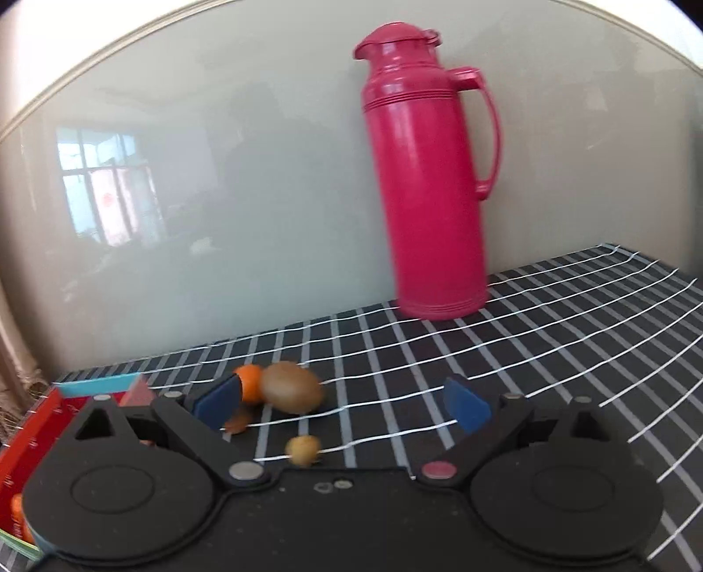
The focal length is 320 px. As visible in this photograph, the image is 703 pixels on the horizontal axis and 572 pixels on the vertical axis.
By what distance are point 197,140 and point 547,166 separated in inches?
22.79

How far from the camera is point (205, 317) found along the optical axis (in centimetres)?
50.8

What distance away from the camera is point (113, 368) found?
46.1 cm

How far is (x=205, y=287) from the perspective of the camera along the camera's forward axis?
1.611ft

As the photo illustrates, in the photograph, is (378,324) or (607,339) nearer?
(607,339)

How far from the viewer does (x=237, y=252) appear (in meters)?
0.477

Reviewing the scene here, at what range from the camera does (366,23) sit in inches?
14.26

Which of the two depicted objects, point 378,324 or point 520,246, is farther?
point 520,246

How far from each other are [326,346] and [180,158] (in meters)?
0.353

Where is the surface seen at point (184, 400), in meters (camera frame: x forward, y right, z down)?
(0.092, -0.050, 0.032)

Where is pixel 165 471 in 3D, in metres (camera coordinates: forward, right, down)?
(0.051, -0.035, 0.034)

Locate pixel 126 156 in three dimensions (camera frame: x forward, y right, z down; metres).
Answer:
(0.402, -0.347, -0.229)

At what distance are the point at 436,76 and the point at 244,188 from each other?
306 mm

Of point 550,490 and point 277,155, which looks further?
point 277,155

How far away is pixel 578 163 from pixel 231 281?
661 millimetres

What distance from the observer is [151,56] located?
344 mm

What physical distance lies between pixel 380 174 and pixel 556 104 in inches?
15.51

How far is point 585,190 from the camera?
0.477 m

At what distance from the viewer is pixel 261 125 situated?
0.414 metres

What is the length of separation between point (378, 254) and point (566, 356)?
1.015ft

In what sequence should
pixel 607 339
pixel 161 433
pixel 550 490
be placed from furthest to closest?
1. pixel 607 339
2. pixel 161 433
3. pixel 550 490

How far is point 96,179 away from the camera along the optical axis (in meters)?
0.406

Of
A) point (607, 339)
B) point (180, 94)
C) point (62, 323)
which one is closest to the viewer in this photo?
point (607, 339)
